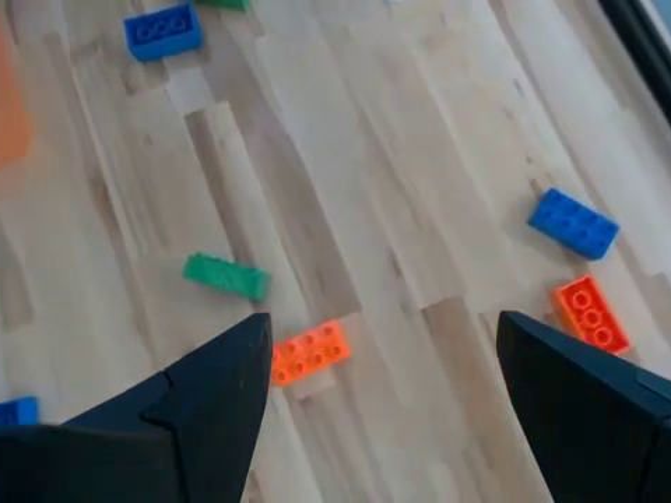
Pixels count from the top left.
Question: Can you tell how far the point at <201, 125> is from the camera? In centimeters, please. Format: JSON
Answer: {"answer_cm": 42.9}

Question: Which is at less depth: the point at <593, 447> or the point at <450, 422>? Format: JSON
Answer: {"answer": "point at <593, 447>"}

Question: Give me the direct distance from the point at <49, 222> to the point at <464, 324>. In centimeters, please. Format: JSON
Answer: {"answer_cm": 38.5}

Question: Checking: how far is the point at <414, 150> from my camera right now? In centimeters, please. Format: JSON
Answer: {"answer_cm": 41.3}

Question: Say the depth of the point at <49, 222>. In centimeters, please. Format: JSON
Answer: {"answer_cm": 42.0}

